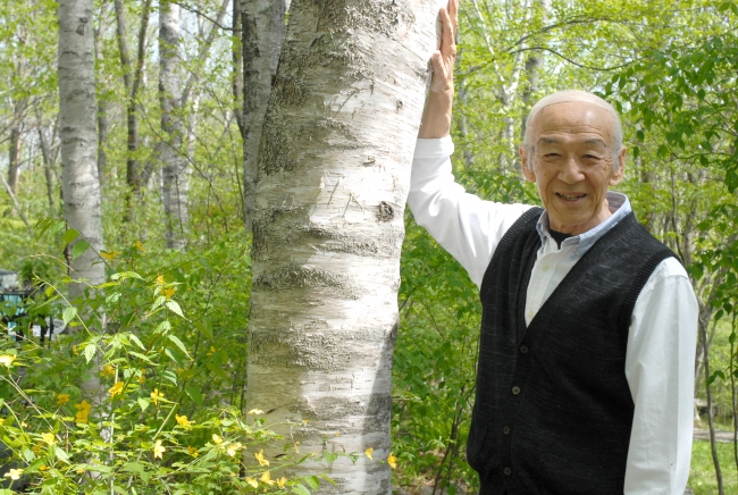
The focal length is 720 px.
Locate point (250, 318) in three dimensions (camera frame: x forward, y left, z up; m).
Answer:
(1.86, 0.31, -0.18)

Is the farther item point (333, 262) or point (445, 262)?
point (445, 262)

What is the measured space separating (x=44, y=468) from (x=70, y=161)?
11.3ft

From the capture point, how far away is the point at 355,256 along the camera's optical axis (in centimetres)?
176

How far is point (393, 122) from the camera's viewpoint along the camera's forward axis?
1.83m

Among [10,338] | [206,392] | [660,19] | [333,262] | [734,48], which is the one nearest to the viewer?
[333,262]

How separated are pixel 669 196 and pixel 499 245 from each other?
7.54m

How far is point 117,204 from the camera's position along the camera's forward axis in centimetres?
1399

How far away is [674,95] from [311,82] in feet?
11.2

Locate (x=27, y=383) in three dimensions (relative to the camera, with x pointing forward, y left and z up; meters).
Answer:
(2.76, 1.32, -0.52)

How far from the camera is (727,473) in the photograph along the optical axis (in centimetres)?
1098

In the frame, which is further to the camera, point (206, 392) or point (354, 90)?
point (206, 392)

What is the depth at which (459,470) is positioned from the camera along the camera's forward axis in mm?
4062

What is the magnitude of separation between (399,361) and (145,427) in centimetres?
146

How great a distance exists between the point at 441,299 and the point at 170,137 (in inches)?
234

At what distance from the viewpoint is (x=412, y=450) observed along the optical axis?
9.37 ft

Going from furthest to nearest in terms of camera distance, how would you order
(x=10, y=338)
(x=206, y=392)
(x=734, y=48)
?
(x=734, y=48), (x=206, y=392), (x=10, y=338)

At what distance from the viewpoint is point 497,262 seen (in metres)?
2.10

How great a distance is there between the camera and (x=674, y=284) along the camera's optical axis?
1.65 meters

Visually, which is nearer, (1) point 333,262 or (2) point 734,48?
(1) point 333,262

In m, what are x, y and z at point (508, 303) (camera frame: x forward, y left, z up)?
(2.02, -0.39, -0.16)

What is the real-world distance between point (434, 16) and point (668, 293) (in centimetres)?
94

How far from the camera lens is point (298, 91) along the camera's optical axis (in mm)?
1801
